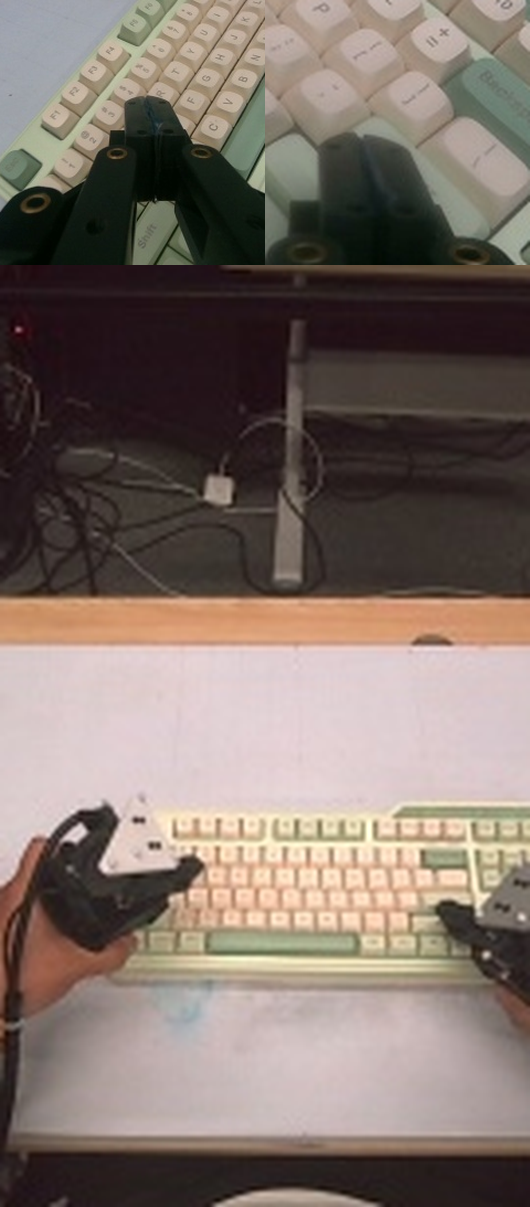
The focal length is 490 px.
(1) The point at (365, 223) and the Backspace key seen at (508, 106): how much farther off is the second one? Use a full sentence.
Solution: The distance from the camera to the Backspace key seen at (508, 106) minus the distance to the point at (365, 223) comes out to 2.3 inches.
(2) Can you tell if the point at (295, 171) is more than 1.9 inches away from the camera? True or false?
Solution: true
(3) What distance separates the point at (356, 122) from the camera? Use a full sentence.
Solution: The point at (356, 122) lies at roughly 4.9 inches from the camera.
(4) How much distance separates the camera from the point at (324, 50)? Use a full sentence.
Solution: The distance from the camera to the point at (324, 50) comes out to 5.4 inches.
